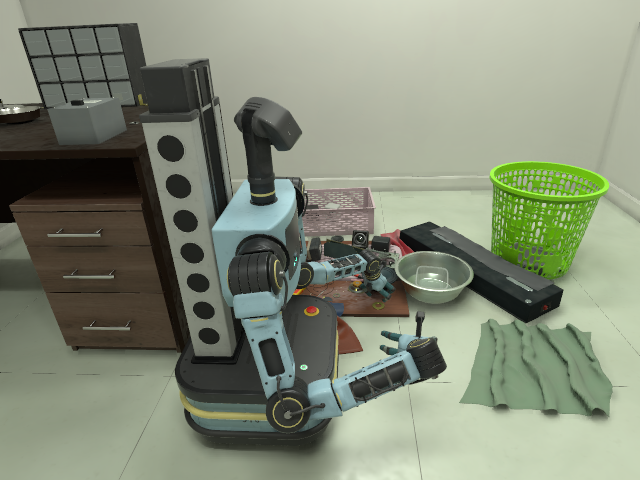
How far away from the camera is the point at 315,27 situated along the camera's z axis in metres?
2.48

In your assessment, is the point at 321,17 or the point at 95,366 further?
the point at 321,17

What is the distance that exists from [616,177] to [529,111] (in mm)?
651

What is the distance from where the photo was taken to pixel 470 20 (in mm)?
2406

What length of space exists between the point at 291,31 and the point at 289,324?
1.91m

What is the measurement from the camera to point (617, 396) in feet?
4.29

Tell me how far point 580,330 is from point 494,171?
755mm

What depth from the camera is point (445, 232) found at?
2.14 meters

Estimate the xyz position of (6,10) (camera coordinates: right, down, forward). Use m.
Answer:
(-1.788, -1.309, 2.427)

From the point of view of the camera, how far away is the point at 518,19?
238.8 cm

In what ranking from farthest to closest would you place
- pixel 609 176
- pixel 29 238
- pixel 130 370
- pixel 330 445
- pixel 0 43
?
pixel 609 176 > pixel 0 43 > pixel 130 370 > pixel 29 238 > pixel 330 445

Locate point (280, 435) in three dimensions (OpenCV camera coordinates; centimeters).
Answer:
(-10.4, 51.6, 112.2)

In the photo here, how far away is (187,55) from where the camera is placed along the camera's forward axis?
8.522 ft

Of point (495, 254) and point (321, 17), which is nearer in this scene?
point (495, 254)

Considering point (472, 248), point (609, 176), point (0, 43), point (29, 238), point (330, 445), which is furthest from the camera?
point (609, 176)

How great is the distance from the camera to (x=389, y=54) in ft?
8.26

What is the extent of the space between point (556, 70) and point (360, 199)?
137.0 cm

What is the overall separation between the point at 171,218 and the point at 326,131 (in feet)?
6.36

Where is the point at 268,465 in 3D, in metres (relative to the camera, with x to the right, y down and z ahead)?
(-0.140, 0.611, 1.152)

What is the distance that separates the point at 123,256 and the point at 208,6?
1790 millimetres

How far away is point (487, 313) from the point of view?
1692 millimetres

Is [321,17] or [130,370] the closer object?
[130,370]

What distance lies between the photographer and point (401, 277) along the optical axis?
174.6 cm
